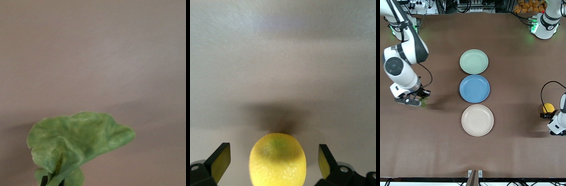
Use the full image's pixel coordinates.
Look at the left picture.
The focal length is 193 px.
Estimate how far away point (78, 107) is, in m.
0.30
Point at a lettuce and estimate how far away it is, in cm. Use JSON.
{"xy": [77, 142], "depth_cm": 15.2}
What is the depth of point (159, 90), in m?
0.30
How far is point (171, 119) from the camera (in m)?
0.31
